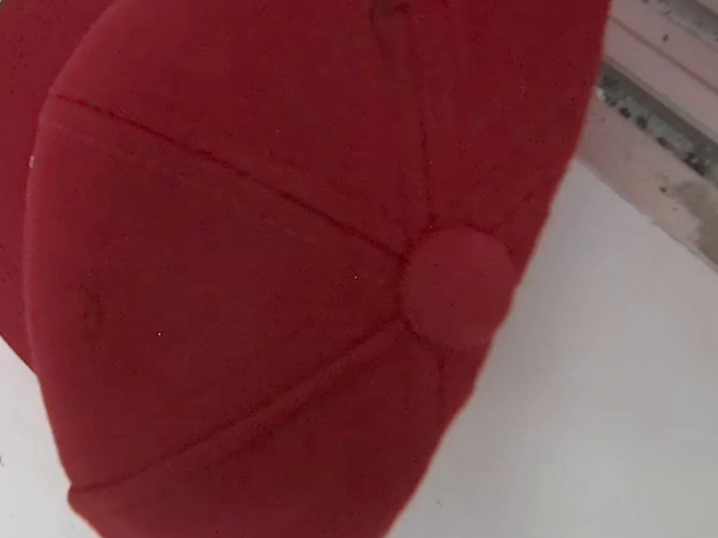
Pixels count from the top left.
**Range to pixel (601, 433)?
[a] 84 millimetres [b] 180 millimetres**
[b]

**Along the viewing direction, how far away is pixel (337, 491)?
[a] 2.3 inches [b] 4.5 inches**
[b]

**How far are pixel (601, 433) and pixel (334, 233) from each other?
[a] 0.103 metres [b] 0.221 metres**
[a]

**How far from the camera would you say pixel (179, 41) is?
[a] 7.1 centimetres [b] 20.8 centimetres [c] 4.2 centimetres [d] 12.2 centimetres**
[d]

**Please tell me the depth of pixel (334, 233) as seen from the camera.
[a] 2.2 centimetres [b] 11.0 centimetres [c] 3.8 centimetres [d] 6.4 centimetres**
[b]

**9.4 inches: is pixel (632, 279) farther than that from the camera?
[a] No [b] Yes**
[a]

